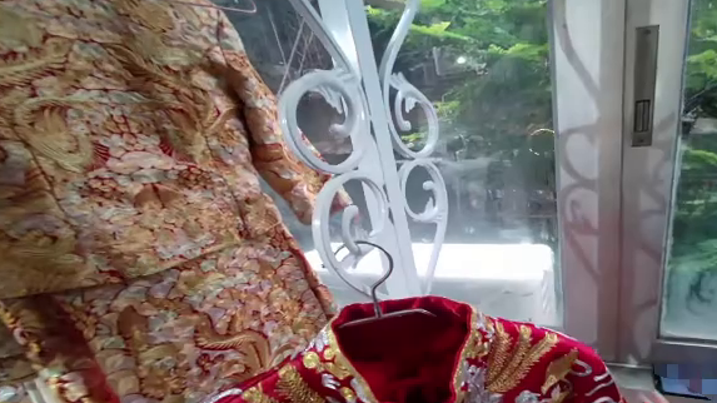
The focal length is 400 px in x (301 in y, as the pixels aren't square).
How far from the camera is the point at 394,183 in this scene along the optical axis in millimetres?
384

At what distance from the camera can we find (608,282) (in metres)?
0.56

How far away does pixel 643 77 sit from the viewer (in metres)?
0.47

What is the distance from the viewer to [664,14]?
17.12 inches

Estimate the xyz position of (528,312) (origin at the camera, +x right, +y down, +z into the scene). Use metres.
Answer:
(0.430, 0.377, 0.928)

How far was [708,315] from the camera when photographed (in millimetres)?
516

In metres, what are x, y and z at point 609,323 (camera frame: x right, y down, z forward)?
(0.421, 0.275, 0.583)

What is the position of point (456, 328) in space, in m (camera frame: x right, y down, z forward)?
(0.093, 0.163, 0.362)

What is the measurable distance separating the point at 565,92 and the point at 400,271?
0.39 m

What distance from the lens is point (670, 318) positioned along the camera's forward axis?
0.55m

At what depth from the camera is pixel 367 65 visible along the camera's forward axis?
0.35 m

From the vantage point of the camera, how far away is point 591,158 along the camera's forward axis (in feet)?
1.71

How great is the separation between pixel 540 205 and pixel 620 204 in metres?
0.12

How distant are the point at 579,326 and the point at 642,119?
45.7cm

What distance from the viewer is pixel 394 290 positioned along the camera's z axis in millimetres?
405
